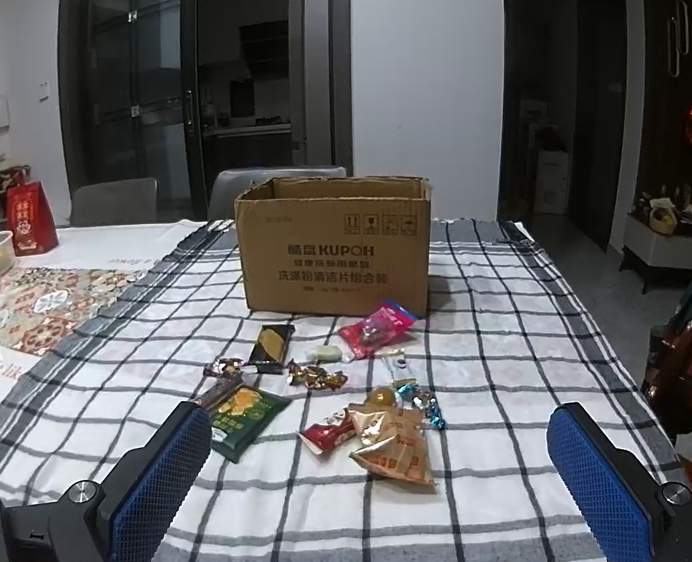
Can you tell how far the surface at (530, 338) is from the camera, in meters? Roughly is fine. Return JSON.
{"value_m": 0.5}

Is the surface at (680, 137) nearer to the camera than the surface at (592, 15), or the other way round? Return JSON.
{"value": "surface at (680, 137)"}

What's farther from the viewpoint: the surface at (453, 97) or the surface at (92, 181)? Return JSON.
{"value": "surface at (92, 181)"}

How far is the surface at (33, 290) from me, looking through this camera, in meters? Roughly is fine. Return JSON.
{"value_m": 0.7}

